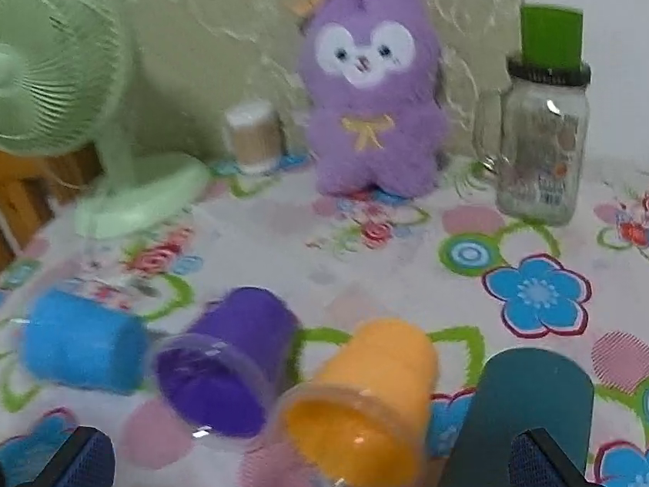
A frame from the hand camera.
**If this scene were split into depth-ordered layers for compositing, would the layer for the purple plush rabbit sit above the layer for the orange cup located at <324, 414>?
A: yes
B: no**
B: no

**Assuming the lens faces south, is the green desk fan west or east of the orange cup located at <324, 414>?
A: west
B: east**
B: east

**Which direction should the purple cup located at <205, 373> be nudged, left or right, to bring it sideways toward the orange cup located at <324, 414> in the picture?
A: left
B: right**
B: right

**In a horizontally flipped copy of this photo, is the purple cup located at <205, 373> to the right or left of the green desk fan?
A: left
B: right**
A: left

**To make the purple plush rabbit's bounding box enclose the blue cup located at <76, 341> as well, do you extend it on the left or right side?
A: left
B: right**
A: left

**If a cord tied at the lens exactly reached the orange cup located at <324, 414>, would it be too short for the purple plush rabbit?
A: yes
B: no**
A: yes

